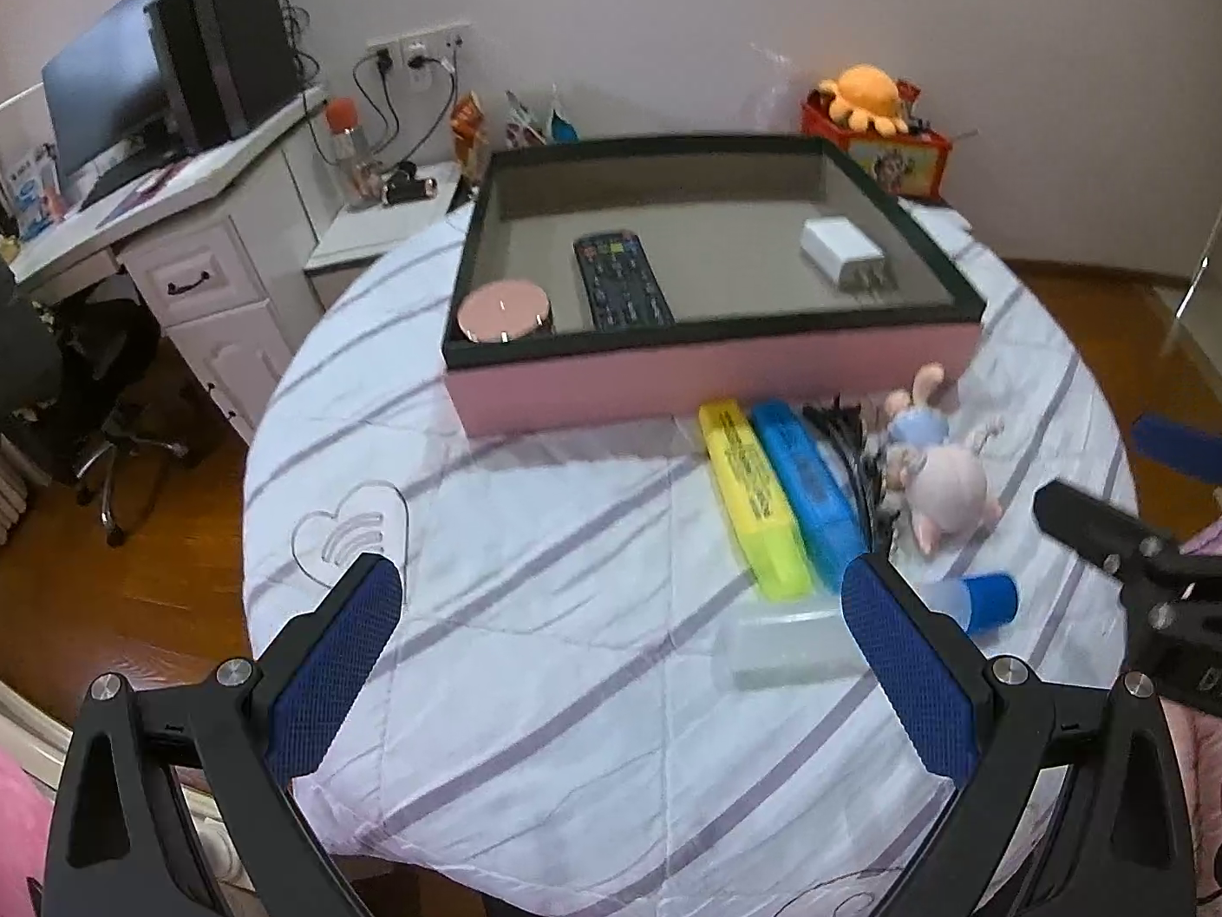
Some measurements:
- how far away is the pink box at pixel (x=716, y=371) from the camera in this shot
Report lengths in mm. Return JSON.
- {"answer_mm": 246}
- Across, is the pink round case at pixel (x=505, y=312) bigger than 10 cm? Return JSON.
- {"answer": false}
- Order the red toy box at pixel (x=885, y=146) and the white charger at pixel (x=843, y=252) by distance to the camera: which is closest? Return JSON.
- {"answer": "white charger"}
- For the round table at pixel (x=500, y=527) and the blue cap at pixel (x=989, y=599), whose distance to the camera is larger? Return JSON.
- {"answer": "round table"}
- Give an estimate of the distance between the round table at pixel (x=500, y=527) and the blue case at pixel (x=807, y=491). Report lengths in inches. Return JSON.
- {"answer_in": 5.3}
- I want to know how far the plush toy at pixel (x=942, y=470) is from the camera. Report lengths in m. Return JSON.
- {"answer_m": 0.197}
